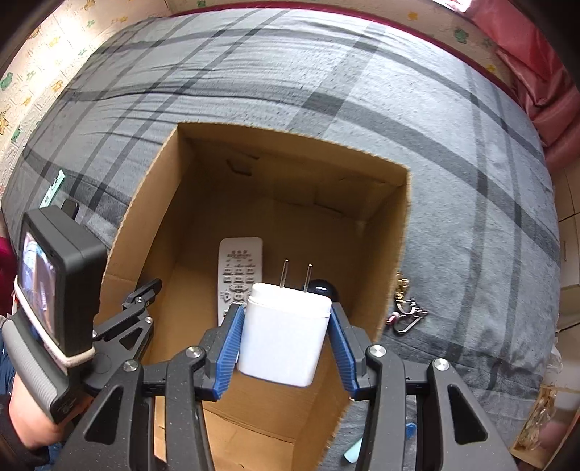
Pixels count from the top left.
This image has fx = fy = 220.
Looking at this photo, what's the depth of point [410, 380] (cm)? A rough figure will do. 6
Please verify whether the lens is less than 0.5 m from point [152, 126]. yes
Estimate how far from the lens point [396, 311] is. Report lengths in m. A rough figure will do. 0.23
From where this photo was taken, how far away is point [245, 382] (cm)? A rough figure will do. 22
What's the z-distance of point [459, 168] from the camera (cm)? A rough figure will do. 27
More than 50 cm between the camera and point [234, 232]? no
